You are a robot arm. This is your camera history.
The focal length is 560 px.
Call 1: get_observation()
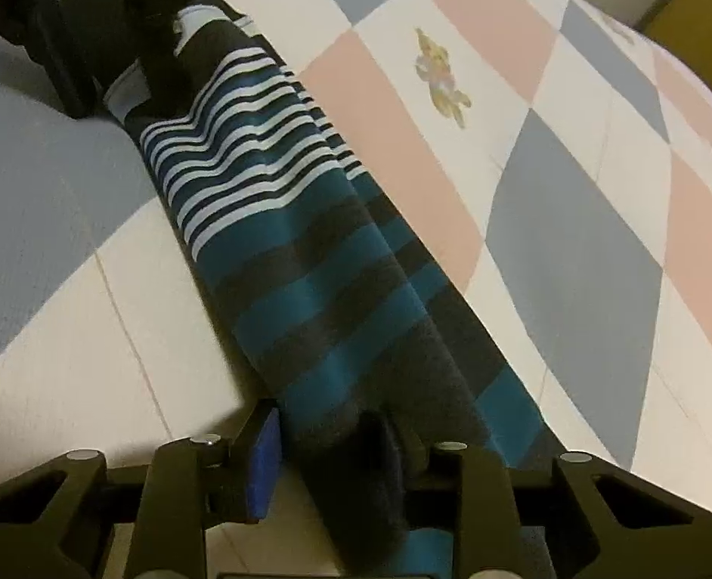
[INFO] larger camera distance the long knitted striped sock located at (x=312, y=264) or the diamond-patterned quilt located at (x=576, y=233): The diamond-patterned quilt
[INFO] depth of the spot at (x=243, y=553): 132 mm
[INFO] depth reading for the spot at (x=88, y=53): 181 mm
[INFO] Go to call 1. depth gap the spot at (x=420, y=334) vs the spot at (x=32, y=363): 38 mm
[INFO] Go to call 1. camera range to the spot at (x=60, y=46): 165 mm
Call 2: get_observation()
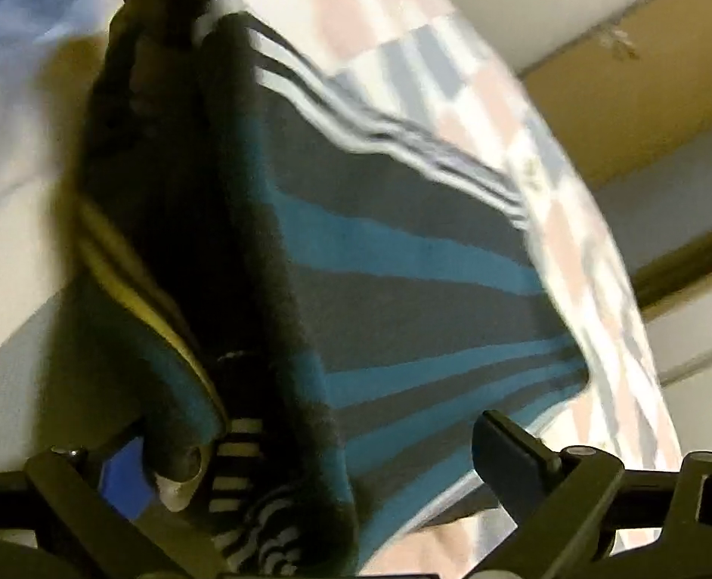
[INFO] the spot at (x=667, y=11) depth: 1923 mm
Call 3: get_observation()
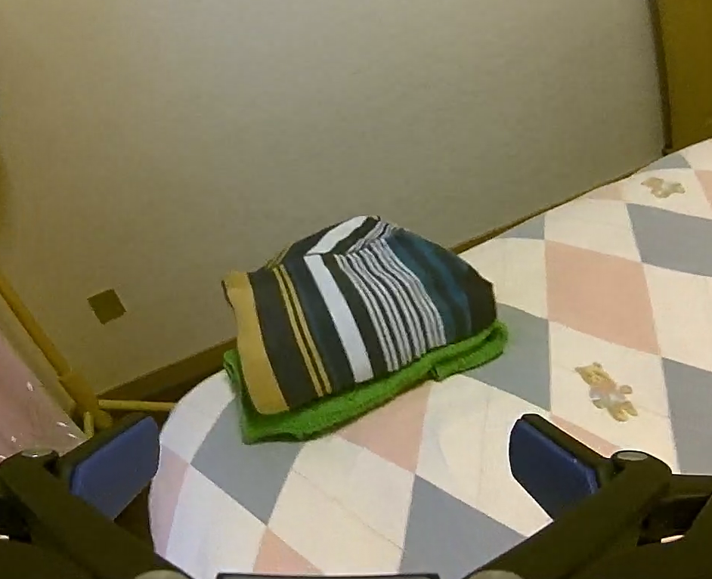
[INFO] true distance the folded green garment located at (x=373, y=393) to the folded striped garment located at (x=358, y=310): 86 mm
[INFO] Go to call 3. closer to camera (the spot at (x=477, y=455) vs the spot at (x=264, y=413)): The spot at (x=477, y=455)
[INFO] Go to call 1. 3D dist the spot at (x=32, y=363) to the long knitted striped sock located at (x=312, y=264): 86 mm
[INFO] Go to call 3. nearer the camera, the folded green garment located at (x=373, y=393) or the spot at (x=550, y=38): The folded green garment located at (x=373, y=393)
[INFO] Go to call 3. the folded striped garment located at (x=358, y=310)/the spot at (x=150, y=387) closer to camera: The folded striped garment located at (x=358, y=310)
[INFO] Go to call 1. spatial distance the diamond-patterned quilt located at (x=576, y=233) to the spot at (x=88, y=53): 265 mm
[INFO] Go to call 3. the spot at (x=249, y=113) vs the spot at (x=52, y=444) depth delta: 303 mm
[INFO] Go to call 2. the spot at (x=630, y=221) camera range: 3631 mm
